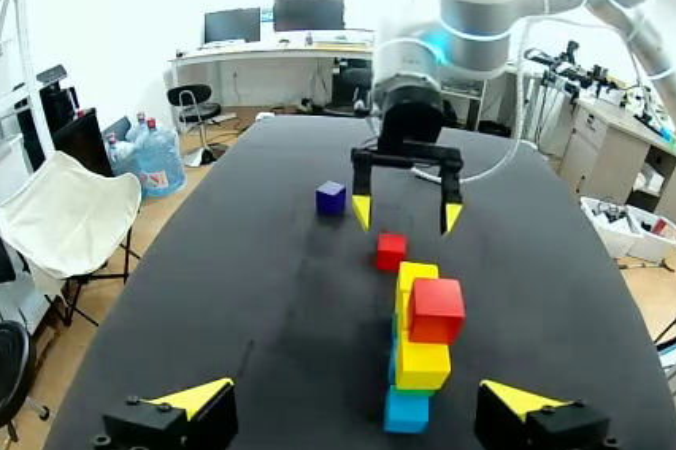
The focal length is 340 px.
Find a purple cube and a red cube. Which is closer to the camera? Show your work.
Purple cube: at (330, 197), depth ≈ 44.1 cm
Red cube: at (437, 297), depth ≈ 20.2 cm
Depths: 20.2 < 44.1
Answer: red cube
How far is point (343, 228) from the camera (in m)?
0.437
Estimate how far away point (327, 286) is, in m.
0.363
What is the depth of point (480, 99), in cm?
246.0
